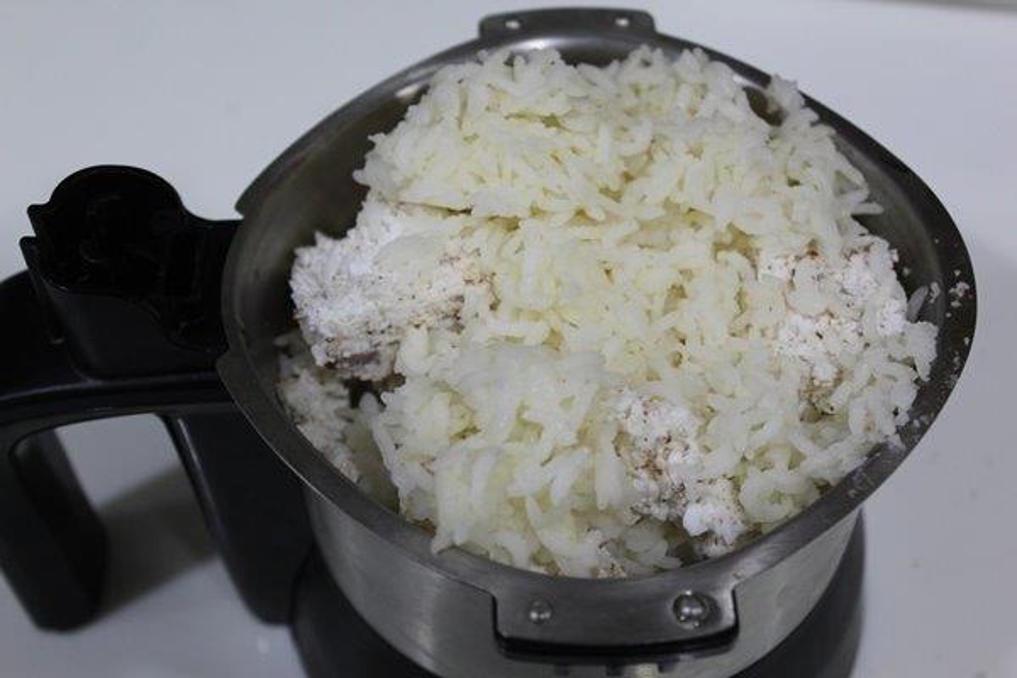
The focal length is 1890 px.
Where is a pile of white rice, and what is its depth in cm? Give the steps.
Location: (600, 314)
Endpoints: (290, 339), (905, 304)
Apparent size = sqrt((905 - 290)**2 + (339 - 304)**2) = 616 px
True size ~ 11.0 cm
Distance from the camera = focal length * true size / apparent size = 1890 * 11.0 / 616 = 33.8 cm
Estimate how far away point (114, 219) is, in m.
0.337
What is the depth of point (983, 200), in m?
0.461
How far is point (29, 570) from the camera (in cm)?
38.1
